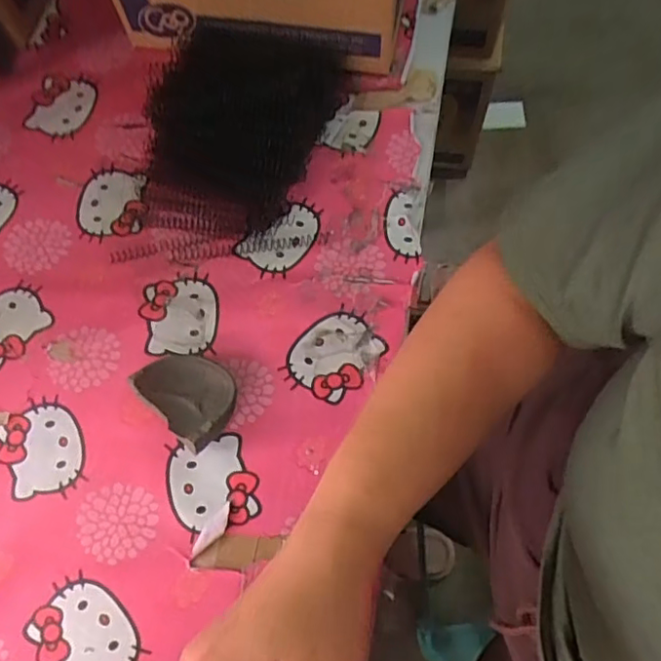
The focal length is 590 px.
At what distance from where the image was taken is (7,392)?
1.753 feet

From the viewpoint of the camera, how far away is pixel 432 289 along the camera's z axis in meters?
1.324

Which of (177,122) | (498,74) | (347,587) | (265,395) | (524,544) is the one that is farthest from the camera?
(498,74)

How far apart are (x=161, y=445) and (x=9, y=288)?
229 mm

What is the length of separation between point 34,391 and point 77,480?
0.094m

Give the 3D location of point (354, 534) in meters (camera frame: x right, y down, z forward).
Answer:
(0.011, 0.094, 0.271)

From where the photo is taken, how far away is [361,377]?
0.527 meters

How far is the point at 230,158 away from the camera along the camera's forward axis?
578mm

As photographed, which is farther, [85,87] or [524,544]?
[85,87]

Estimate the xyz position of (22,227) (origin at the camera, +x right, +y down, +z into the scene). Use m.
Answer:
(-0.313, -0.105, 0.599)

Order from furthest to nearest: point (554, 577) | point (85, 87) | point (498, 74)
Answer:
point (498, 74)
point (85, 87)
point (554, 577)

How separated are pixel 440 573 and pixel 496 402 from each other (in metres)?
0.877

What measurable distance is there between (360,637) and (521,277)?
20.7 cm

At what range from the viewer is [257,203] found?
22.87 inches

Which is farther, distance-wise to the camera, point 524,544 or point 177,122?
point 177,122

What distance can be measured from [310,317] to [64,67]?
0.428 m

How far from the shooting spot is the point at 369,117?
627 millimetres

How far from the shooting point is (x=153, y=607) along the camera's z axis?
1.519 feet

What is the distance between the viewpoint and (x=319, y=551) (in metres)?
0.262

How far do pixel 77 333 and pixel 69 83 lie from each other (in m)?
0.308

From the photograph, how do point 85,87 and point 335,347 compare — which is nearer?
point 335,347

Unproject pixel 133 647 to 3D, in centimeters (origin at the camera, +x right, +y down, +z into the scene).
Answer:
(-15.3, 24.5, 45.5)

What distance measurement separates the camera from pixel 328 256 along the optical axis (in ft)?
1.880
